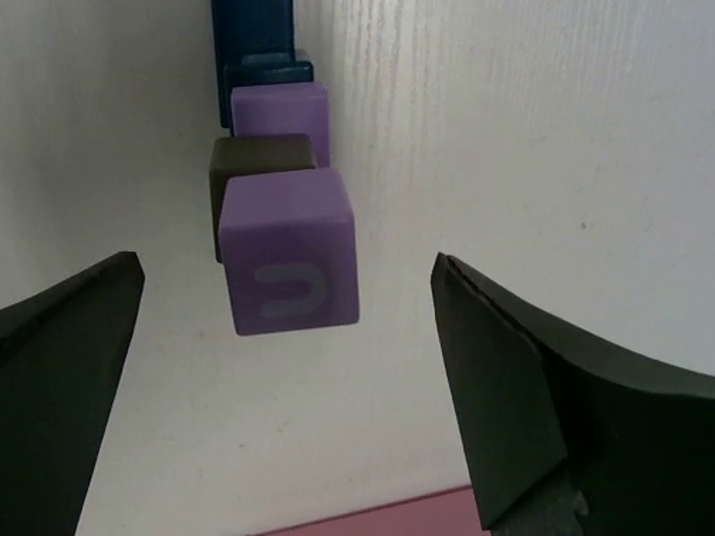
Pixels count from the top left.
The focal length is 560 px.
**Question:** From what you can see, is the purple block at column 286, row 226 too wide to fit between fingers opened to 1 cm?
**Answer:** Yep

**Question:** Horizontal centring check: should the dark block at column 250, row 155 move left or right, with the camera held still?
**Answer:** Right

